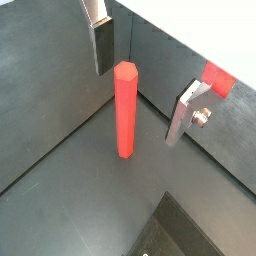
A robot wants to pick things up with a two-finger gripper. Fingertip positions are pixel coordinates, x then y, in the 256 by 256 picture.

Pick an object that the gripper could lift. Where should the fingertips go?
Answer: [[107, 93], [143, 93]]

